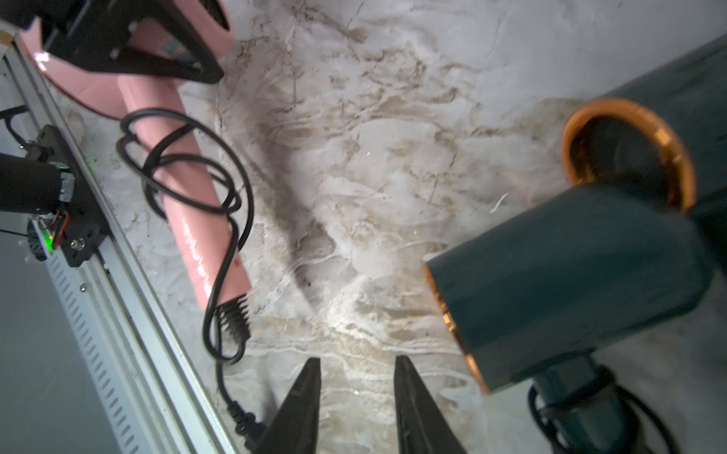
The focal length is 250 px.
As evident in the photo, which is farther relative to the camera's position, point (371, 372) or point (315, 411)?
point (371, 372)

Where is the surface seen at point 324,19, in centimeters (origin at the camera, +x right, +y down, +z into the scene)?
(-3.3, -18.8, 24.9)

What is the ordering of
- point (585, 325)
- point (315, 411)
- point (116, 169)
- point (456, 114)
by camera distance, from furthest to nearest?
point (116, 169) > point (456, 114) > point (585, 325) > point (315, 411)

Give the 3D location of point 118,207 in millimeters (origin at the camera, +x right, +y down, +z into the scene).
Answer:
(-296, -21, 314)

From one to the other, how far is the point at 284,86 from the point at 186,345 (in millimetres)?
269

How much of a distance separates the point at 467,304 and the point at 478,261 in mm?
23

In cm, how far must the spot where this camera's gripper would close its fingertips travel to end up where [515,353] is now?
7.7

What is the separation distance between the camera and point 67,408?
306 mm

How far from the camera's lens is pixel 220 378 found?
223 millimetres

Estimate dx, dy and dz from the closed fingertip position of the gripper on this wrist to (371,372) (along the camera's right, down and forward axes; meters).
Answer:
(0.010, 0.061, 0.112)

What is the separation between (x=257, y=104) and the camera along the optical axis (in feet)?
0.868

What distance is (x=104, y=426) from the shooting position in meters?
0.286

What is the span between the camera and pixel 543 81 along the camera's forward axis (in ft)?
0.618

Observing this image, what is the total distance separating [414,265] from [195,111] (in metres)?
0.287

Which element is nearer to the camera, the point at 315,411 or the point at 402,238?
the point at 315,411

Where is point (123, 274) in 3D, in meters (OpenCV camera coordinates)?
(-0.279, 0.054, 0.302)

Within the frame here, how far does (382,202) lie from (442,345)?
0.375 feet

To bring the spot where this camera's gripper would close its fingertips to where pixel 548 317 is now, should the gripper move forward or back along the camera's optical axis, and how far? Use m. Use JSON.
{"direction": "forward", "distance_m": 0.021}

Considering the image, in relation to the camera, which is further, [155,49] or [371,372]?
[371,372]

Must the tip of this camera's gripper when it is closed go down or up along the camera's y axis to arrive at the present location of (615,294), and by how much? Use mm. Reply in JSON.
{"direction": "up", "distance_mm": 22}

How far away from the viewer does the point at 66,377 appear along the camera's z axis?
0.311 metres

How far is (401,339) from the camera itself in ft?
0.664

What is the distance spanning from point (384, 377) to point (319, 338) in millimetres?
61

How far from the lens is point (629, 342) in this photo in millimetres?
161

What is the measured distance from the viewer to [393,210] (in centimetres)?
21.3

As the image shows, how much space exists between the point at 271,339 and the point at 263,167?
6.07 inches

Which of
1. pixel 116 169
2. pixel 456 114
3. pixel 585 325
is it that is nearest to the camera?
pixel 585 325
